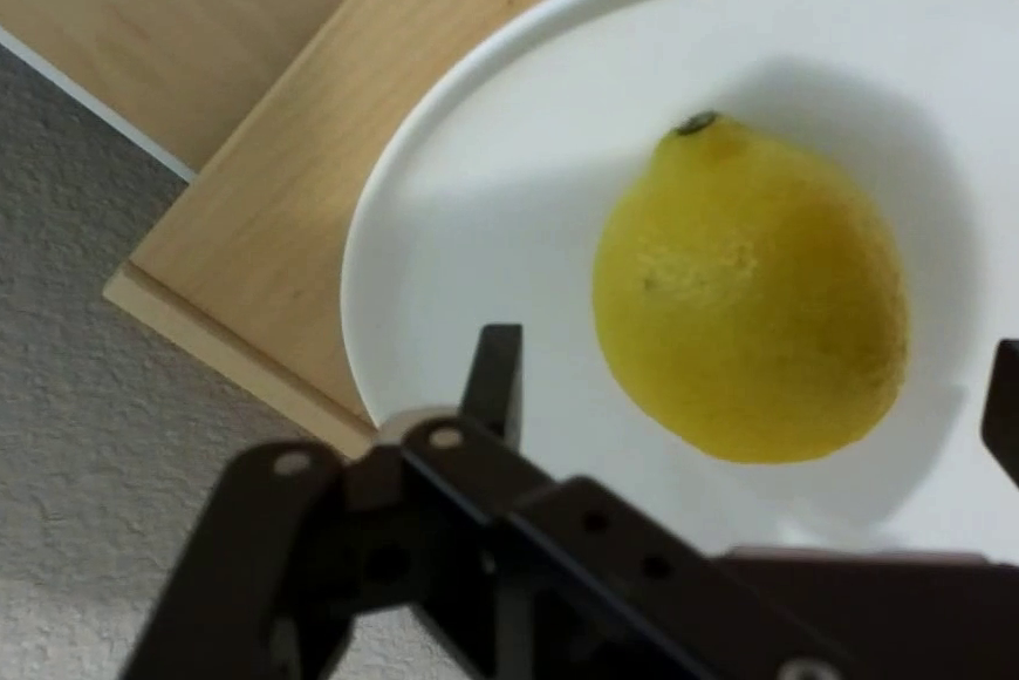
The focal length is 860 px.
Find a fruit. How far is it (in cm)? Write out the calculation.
Pixel: (753, 304)
Edges: (617, 202), (896, 397)
Apparent span = √((896 − 617)² + (397 − 202)²) = 340 px
True span ≈ 7.4 cm
Distance from the camera = focal length × true span ÷ apparent span = 860 × 7.4 ÷ 340 = 18.7 cm
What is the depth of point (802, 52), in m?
0.19
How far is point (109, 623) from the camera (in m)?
0.33
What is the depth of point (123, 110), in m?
0.28
